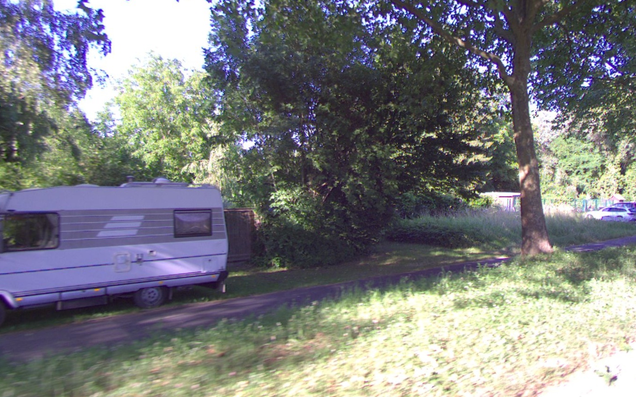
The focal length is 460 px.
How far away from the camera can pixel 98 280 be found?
975cm

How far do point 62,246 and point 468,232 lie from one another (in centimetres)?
1720

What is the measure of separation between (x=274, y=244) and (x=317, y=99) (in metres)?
5.93

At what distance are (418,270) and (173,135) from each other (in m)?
38.6

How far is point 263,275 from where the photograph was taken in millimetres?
15112

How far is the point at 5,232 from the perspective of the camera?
8839 millimetres

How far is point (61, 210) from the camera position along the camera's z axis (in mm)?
9405

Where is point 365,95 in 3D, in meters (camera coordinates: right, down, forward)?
(1.79, -3.68, 17.03)

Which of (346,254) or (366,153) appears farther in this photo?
(346,254)

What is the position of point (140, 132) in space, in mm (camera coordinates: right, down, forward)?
(-18802, -6770, 50125)

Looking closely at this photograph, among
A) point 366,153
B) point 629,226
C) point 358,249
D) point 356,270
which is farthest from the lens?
point 629,226

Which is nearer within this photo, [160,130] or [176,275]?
[176,275]

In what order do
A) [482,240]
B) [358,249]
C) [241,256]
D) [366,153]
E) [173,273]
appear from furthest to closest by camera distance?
[482,240] → [358,249] → [241,256] → [366,153] → [173,273]

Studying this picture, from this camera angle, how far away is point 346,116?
680 inches

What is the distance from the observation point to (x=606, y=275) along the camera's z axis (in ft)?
24.2

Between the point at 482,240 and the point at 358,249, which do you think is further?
the point at 482,240

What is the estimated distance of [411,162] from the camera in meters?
19.2

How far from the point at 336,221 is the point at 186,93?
3607 cm

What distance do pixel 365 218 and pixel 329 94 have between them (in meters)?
5.18

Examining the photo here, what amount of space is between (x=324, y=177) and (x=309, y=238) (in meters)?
2.67

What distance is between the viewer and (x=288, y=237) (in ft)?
54.0

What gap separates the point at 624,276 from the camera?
715 cm

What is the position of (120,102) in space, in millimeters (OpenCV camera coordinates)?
(-19973, -9433, 48011)
